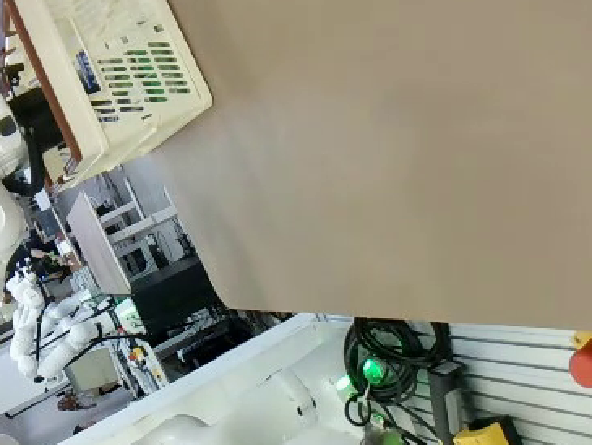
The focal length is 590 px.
Query: how much further back is the point at (78, 229) compared to the point at (414, 77)
Result: ~296.0cm
Query: Of the point at (161, 349) and the point at (214, 228), which sits deeper in the scene?
Result: the point at (161, 349)
Query: Depth estimate for the point at (347, 413), please.
Result: ~89.3cm
Query: How far into the scene is the point at (276, 413), counting from the camera?
Result: ~89.7cm
Query: What is the distance between the point at (276, 413) and the point at (347, 413), measured point to point?
Result: ~11.4cm
Query: Depth reading at the point at (21, 208)?
Result: ~79.2cm
